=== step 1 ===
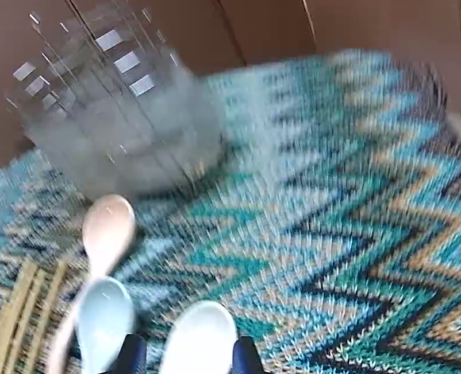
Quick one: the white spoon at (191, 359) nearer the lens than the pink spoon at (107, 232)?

yes

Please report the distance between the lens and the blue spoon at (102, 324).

19.5 cm

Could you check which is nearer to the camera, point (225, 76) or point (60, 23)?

point (225, 76)

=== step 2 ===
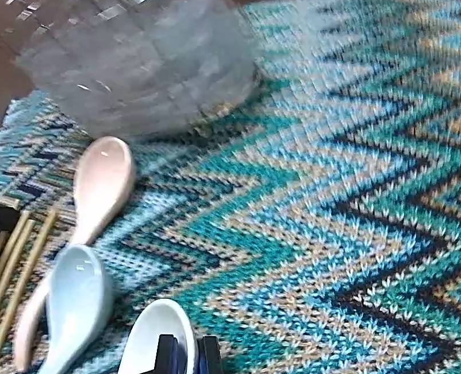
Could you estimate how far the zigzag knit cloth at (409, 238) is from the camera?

12.9 cm

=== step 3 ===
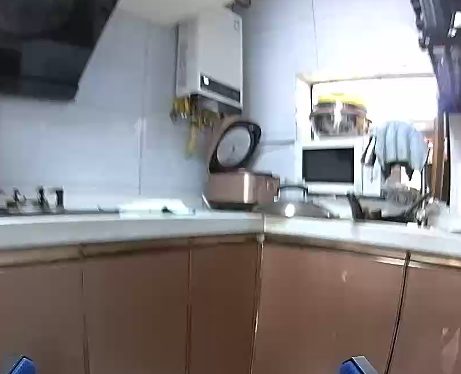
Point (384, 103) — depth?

149.8 cm

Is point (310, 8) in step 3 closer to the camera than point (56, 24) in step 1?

no

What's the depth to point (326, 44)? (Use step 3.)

159.7 cm

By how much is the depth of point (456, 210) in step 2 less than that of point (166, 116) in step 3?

140.1 cm

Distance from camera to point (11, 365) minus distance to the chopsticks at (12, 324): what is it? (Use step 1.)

-3.1 cm

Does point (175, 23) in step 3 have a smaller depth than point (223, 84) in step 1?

no

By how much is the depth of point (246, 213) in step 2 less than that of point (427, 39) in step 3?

60.4 cm

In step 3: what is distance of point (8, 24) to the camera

77.9 cm

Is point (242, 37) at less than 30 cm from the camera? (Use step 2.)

yes

